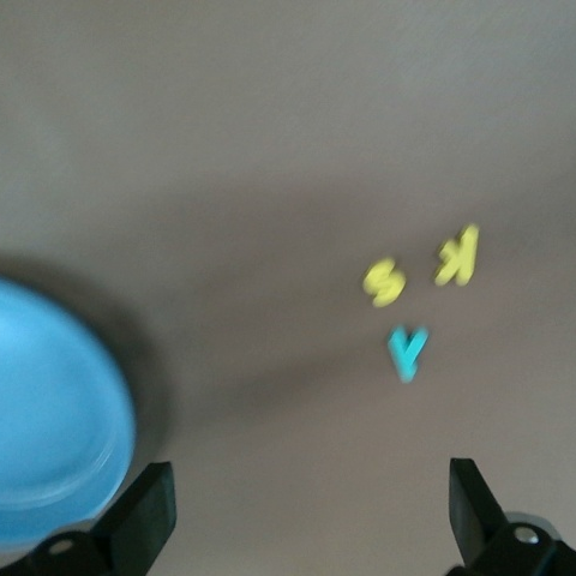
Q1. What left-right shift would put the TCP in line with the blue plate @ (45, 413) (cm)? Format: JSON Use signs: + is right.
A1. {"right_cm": -19.0}

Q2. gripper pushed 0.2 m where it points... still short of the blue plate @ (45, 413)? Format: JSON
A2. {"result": false}

